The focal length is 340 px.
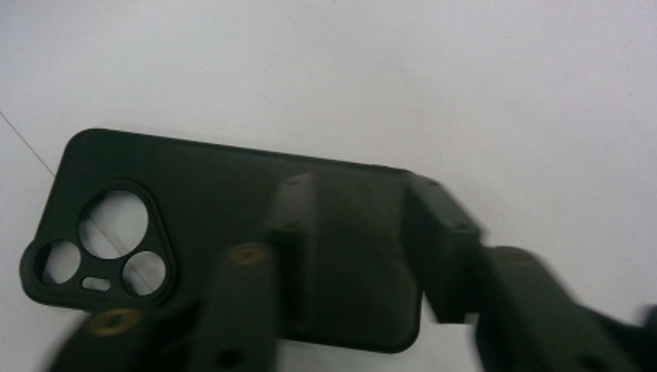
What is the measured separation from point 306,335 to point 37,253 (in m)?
0.115

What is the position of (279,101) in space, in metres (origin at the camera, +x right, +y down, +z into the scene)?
(-0.024, -0.042, 0.168)

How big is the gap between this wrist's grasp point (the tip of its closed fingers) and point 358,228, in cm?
3.5

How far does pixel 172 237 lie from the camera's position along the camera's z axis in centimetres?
14.1

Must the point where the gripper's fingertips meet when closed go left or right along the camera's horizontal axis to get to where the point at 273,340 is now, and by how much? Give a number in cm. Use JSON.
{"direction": "left", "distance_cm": 1.7}

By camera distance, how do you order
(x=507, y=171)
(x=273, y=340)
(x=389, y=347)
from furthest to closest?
(x=507, y=171) → (x=389, y=347) → (x=273, y=340)

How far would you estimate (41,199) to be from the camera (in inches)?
6.05

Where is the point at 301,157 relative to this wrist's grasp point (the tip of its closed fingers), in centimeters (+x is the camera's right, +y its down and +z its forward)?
(-2.1, -1.9, 3.9)

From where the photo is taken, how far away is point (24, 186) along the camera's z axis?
15.5 centimetres

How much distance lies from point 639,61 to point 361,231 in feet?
0.584

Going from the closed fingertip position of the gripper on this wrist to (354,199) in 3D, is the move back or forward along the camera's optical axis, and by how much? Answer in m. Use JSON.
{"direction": "forward", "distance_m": 0.035}

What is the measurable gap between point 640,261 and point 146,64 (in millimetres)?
256

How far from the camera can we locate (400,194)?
0.487 feet

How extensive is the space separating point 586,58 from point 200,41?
0.205 metres

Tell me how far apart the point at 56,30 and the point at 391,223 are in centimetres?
19.6

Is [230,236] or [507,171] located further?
[507,171]

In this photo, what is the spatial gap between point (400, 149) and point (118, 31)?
0.519ft

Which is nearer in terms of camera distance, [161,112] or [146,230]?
[146,230]

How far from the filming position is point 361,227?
0.475 feet

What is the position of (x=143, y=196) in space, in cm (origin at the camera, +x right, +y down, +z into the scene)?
(-8.0, 0.5, 14.4)

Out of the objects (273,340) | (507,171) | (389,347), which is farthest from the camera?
(507,171)

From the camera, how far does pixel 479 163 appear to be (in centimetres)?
16.3

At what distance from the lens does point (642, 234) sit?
0.514 feet

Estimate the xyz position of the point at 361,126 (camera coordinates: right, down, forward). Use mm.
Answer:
(17, -29, 166)

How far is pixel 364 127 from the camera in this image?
16.6 cm

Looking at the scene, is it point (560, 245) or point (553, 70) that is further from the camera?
point (553, 70)

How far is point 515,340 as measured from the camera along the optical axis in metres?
0.055
